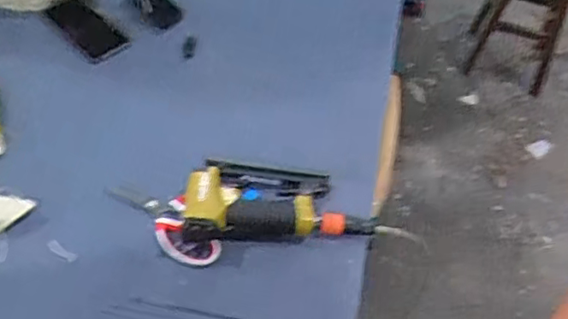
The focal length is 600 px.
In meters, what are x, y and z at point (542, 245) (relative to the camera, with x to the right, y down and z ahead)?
(0.700, 0.232, 1.632)

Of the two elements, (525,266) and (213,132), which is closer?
(213,132)

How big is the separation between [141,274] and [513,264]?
111.5cm

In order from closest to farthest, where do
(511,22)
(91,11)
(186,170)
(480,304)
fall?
1. (91,11)
2. (186,170)
3. (480,304)
4. (511,22)

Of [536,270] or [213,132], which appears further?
[536,270]

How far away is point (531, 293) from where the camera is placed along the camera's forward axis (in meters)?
1.528

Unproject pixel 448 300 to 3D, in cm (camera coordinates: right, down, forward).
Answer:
(40.9, 35.1, 149.7)

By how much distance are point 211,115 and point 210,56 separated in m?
0.182

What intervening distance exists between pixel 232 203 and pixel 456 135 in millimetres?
1206

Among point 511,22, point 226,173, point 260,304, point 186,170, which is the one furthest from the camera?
point 511,22

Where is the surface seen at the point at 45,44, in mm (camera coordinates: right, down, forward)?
(-392, -190, 989)

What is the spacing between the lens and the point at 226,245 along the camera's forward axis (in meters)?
0.779

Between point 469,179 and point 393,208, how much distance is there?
0.793 feet

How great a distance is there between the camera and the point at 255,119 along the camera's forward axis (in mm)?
1239

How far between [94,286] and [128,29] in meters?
0.556

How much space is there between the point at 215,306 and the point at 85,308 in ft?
0.513

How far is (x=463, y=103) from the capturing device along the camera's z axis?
1.866m

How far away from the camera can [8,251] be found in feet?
2.519

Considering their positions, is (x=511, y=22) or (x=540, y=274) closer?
(x=540, y=274)

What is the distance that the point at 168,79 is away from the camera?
100.9 centimetres

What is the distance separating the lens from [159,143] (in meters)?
1.175

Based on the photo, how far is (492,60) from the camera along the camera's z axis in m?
1.817

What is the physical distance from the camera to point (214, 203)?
0.781 metres
